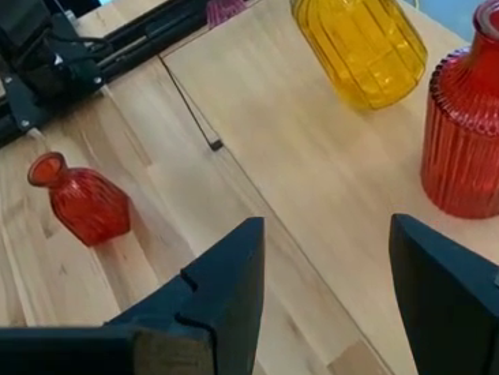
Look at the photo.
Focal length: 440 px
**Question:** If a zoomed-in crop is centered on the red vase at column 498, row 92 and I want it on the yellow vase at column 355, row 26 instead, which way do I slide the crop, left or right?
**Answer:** Left.

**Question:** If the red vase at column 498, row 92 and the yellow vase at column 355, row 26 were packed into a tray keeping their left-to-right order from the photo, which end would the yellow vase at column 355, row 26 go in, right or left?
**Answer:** Left.

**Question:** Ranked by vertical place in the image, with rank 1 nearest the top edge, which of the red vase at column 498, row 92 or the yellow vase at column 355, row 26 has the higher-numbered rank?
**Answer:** The red vase.

